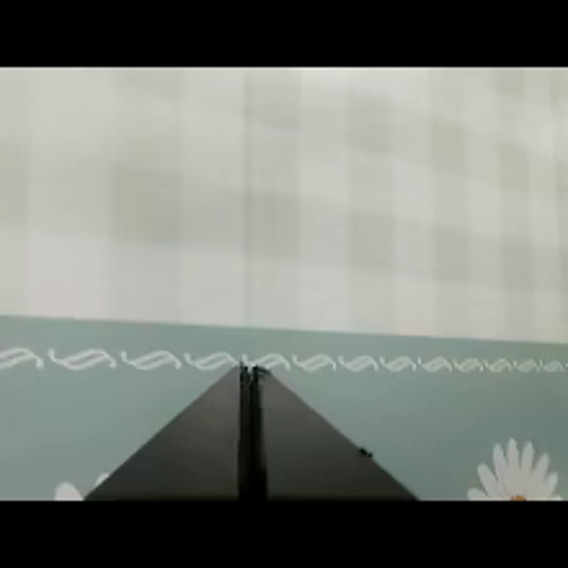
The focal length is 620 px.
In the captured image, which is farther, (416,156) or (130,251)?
(416,156)

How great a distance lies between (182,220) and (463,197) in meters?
0.233

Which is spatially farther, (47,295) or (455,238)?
(455,238)

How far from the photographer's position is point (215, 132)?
0.340 metres

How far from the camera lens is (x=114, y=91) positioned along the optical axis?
0.308 meters

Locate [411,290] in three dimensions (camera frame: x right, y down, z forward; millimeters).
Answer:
(85, 4, 419)

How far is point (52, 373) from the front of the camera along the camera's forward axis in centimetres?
27.6

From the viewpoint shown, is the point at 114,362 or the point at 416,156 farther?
the point at 416,156

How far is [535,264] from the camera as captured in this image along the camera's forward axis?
0.506 metres

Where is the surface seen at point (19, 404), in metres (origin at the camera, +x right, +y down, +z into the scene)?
(-0.116, 0.053, 0.267)

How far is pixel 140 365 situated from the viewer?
301 millimetres

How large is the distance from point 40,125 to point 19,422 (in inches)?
5.33

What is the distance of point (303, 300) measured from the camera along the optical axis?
1.195ft

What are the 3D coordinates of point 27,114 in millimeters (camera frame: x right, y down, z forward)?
(-118, -78, 282)

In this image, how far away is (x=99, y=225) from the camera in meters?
0.297

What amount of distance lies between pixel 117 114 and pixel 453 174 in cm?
25.4

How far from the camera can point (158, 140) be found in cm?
32.0

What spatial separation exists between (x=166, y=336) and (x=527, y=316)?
12.20 inches

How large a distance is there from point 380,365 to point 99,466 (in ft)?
0.615

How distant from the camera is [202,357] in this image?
32.2cm

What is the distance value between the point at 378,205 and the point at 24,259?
22.6 cm
